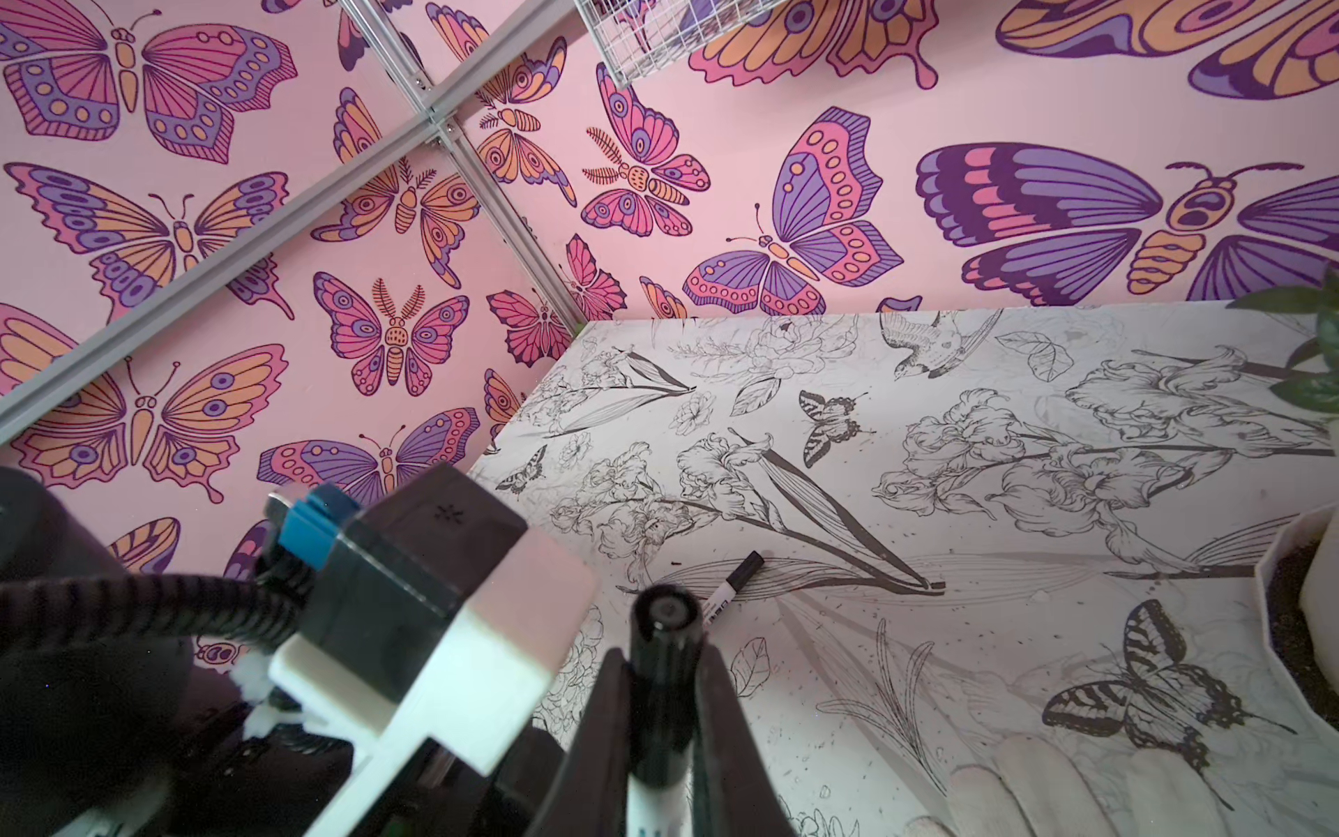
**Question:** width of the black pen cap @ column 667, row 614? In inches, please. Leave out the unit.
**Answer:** 0.4

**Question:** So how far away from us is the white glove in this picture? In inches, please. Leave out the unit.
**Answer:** 9.3

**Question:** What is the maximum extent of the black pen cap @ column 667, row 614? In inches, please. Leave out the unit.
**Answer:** 1.5

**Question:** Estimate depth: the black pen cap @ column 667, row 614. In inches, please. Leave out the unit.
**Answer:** 3.1

